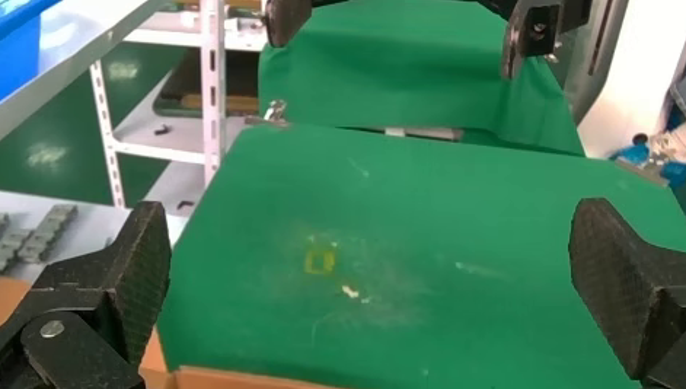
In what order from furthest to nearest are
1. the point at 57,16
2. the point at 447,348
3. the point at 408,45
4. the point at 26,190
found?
1. the point at 26,190
2. the point at 408,45
3. the point at 447,348
4. the point at 57,16

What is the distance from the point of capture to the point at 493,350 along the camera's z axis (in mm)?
601

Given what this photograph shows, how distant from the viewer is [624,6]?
1.714 metres

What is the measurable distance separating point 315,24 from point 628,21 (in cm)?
96.4

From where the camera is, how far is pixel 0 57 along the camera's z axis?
367 mm

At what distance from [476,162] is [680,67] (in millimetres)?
1190

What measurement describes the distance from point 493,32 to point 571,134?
0.851 feet

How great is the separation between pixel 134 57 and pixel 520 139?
2.026 m

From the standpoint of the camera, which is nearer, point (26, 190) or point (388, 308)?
point (388, 308)

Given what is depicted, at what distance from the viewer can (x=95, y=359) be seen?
0.326 ft

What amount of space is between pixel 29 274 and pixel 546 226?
0.628 m

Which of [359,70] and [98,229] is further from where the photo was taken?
[359,70]

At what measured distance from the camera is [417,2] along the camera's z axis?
4.562 feet

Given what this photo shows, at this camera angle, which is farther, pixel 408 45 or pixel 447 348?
pixel 408 45

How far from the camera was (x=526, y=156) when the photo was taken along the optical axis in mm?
888

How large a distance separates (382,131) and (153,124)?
0.699m

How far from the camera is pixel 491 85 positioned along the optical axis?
4.288 ft

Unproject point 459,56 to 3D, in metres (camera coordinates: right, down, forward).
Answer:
(0.233, -0.278, 1.271)

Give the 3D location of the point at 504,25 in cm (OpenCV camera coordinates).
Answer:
(33.6, -35.3, 132.1)

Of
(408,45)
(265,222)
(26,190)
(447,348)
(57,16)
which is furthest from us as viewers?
(26,190)

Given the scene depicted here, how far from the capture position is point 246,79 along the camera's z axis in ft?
5.553

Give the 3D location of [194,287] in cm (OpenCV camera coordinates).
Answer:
(-15.1, 9.4, 64.0)

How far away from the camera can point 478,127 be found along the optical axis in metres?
1.362
